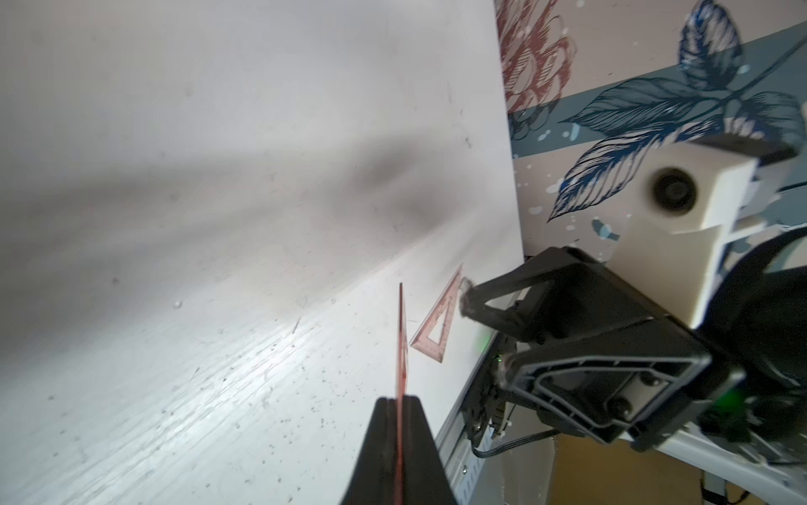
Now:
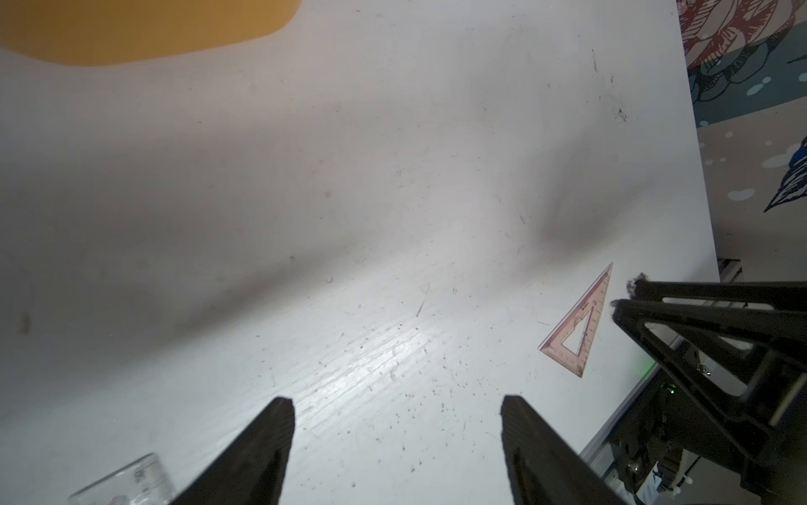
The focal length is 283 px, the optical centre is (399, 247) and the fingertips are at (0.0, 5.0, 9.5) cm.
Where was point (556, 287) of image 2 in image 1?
[423, 287]
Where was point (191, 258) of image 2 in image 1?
out of view
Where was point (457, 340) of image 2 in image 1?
[336, 351]
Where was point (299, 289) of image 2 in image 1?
[131, 322]
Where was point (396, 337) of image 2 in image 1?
[270, 360]
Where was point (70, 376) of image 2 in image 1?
out of view
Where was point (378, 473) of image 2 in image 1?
out of view
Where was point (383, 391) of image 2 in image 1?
[254, 424]
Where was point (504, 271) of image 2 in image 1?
[380, 277]
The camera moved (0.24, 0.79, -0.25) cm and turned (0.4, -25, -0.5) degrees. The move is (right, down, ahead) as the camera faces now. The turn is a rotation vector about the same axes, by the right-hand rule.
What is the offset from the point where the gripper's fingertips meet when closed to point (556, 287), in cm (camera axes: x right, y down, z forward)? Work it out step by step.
Match in image 1: (423, 287)
Lens distortion: small, but non-square pixels can throw off triangulation
Estimated depth ~ 26.3 cm
Right of the camera ~ 14.7 cm
Down from the camera ~ 3.5 cm
Offset = (right, down, depth) - fingertips = (14.7, 3.5, 26.3) - (0.0, 5.0, 9.5) = (14.7, -1.5, 16.8) cm
Between the fingers? no
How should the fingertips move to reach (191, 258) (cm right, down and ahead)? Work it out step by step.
Match in image 1: out of view, so can't triangulate
Estimated depth ~ 14.1 cm
Right of the camera = (x - centre x) * depth / focal length = (191 - 399) * 14.1 / 283 = -10.4 cm
Down from the camera = (y - centre y) * depth / focal length = (258 - 247) * 14.1 / 283 = 0.5 cm
Offset = (right, down, depth) - fingertips = (-10.4, 0.5, 14.1) - (0.0, 5.0, 9.5) = (-10.4, -4.5, 4.6) cm
Between the fingers? no
